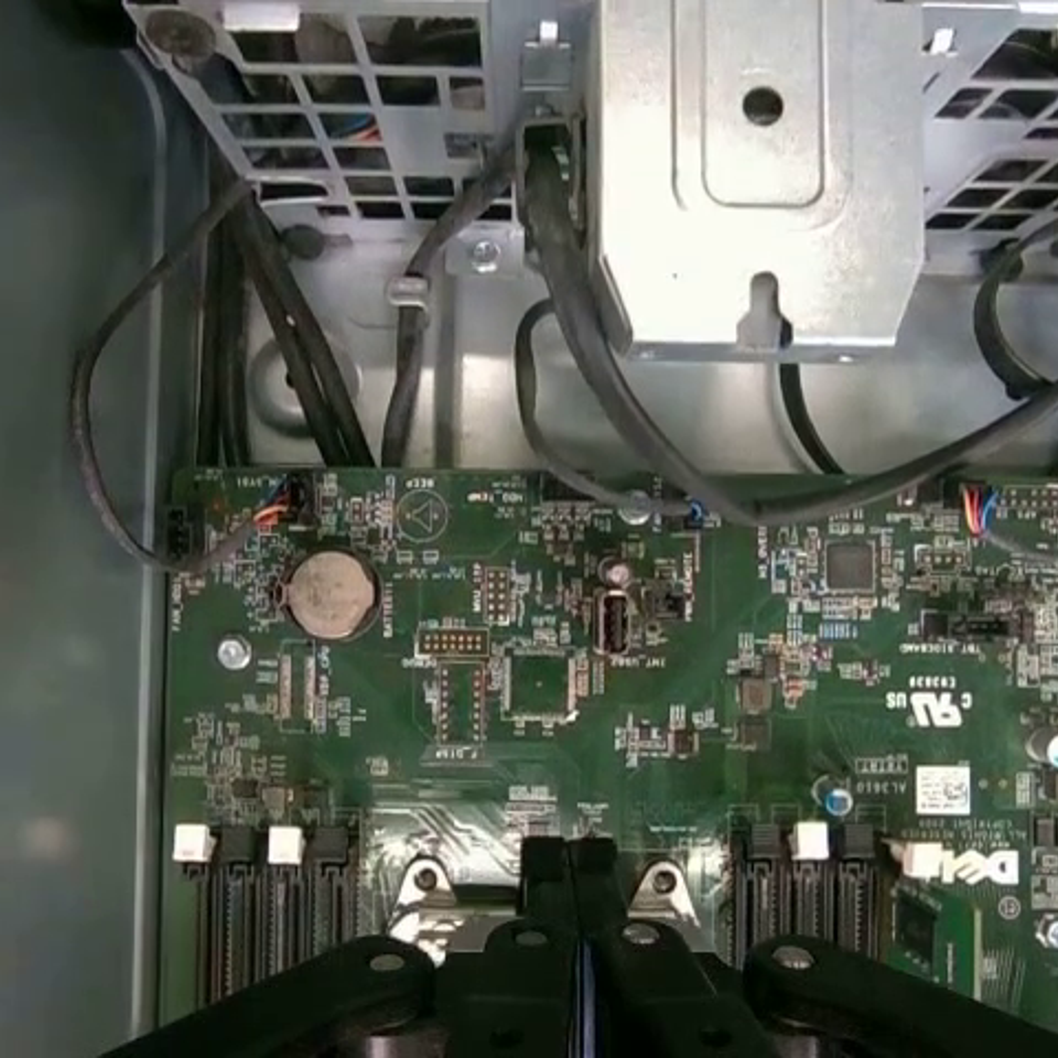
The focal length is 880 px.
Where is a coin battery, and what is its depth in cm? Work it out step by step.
Location: (331, 591)
Edges: (303, 627), (361, 560)
Span in the image = √((361 − 303)² + (627 − 560)²) = 89 px
Actual span ≈ 2.0 cm
Distance from the camera = focal length × actual span / span in the image = 880 × 2.0 / 89 = 19.8 cm
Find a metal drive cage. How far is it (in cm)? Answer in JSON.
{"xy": [757, 179], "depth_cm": 12.8}
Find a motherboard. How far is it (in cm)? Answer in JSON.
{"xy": [746, 686], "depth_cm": 20.5}
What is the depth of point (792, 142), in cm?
12.8
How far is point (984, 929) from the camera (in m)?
0.205
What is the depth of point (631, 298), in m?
0.127
